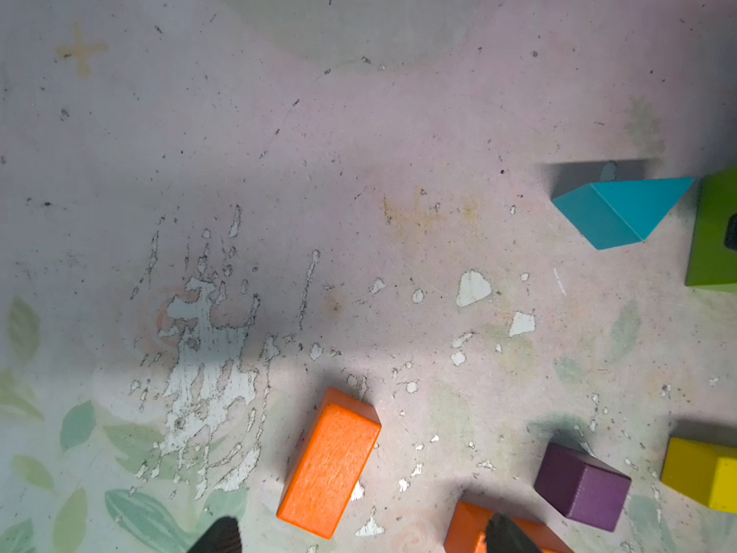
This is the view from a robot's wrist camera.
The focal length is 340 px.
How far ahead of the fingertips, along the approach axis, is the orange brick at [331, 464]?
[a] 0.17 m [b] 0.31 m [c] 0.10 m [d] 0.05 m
d
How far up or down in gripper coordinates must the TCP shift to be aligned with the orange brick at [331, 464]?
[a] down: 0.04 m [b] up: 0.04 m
a
